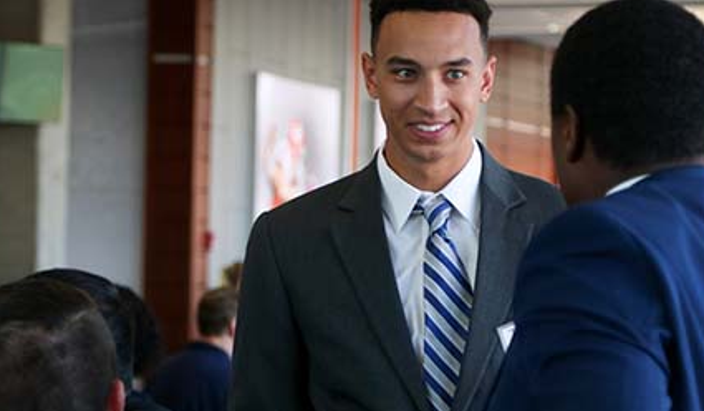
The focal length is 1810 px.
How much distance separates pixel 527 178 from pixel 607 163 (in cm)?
84

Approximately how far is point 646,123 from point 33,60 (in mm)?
11730

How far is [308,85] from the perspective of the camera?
1750cm

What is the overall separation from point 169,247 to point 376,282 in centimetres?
1364

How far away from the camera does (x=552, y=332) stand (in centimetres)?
149

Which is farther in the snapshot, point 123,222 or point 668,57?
point 123,222

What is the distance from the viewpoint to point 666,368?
150 centimetres

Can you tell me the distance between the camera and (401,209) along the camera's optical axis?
236cm

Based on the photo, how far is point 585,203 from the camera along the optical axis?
1595mm

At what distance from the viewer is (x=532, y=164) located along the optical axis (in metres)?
23.7

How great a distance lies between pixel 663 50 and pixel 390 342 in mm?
745

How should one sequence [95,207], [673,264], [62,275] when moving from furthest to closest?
1. [95,207]
2. [62,275]
3. [673,264]

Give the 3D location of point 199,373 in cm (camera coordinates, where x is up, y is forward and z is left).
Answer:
(-58, 630, 53)

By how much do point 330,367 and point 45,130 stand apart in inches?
444

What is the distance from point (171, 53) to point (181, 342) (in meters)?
2.51

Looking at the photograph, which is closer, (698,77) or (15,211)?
(698,77)

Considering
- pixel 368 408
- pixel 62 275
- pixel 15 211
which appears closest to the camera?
pixel 368 408

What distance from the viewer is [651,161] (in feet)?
5.25

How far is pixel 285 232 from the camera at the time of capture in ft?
7.76

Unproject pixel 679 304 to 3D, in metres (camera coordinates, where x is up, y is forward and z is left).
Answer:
(-0.08, 1.51, -0.27)

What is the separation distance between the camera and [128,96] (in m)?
15.8

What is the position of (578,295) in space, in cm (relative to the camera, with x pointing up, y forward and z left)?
(-7, 148, -19)

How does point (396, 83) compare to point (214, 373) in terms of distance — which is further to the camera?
point (214, 373)
